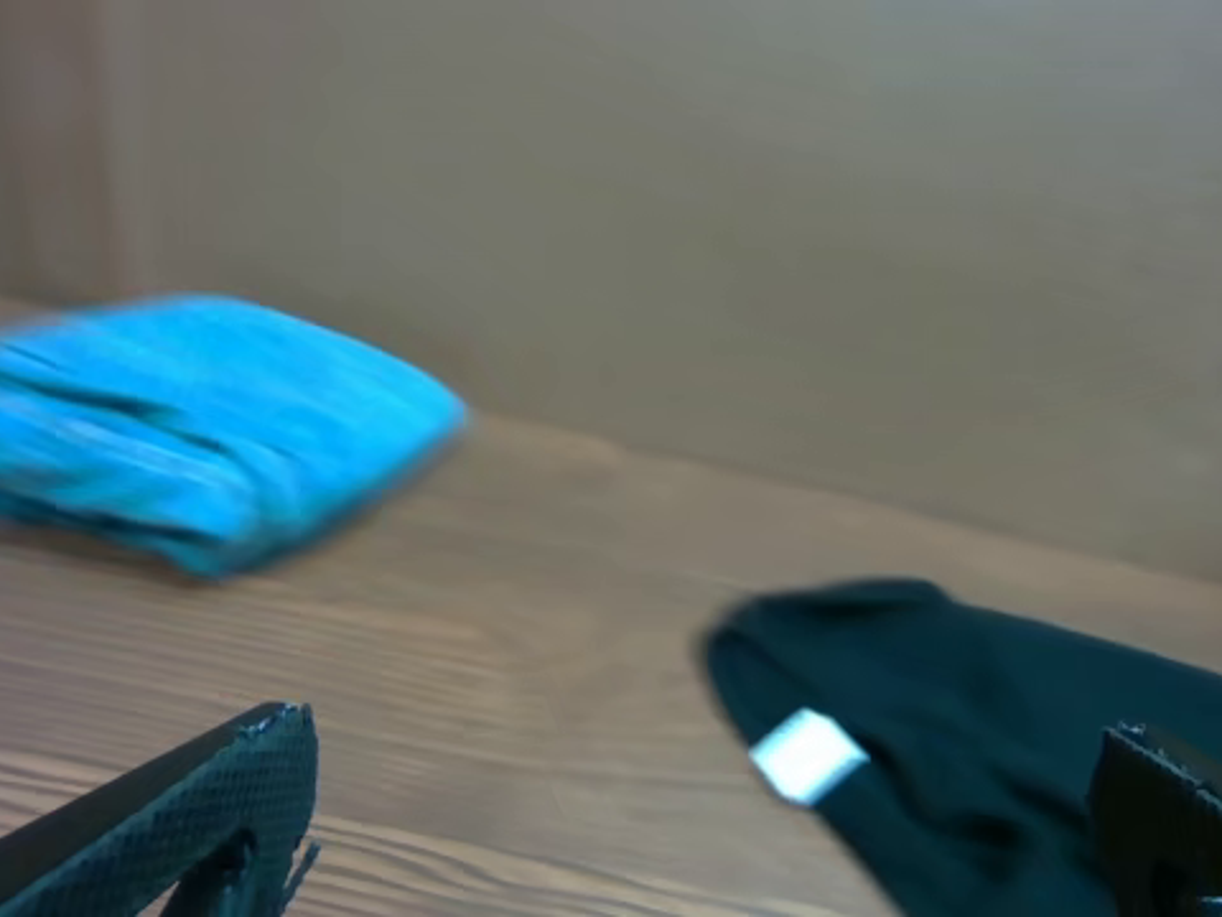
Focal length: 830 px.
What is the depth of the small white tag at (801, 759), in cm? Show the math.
Actual size: about 4.2 cm
Endpoints: (772, 783), (840, 729)
Apparent size = sqrt((840 - 772)^2 + (783 - 729)^2) = 87 px
Distance = focal length * actual size / apparent size = 830 * 4.2 / 87 = 40.1 cm
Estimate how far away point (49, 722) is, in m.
0.31
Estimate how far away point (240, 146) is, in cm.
57.3
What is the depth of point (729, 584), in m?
0.51
